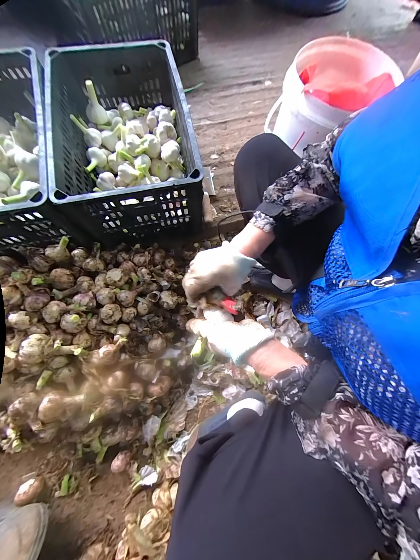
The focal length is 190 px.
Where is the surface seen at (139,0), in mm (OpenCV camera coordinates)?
(-187, -742, 496)

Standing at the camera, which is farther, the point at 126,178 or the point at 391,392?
the point at 126,178

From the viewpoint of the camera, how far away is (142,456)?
0.50m

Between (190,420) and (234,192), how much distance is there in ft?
2.38

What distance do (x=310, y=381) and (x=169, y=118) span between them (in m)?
0.72

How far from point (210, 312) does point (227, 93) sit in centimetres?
95.3

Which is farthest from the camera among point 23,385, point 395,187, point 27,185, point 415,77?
point 27,185

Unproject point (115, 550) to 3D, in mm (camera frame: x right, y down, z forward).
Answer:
(-219, 626, 431)

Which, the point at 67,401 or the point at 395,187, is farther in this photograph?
the point at 67,401

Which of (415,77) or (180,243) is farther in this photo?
(180,243)

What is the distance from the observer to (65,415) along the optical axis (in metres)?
0.41

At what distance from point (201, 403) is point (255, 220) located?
0.52m

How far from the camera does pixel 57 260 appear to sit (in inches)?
18.42

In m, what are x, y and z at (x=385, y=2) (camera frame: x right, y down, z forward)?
(0.941, -1.487, 1.000)

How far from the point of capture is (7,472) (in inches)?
18.96

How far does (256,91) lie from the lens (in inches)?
30.53

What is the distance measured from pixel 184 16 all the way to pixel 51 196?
87.3cm

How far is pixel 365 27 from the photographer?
0.96 metres

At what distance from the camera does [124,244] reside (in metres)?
0.55

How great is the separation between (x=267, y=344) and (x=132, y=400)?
0.38m

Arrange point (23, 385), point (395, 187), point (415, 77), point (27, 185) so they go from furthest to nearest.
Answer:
point (27, 185)
point (23, 385)
point (415, 77)
point (395, 187)

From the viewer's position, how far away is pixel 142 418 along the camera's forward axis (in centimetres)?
49.3

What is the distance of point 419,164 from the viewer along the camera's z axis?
145 mm
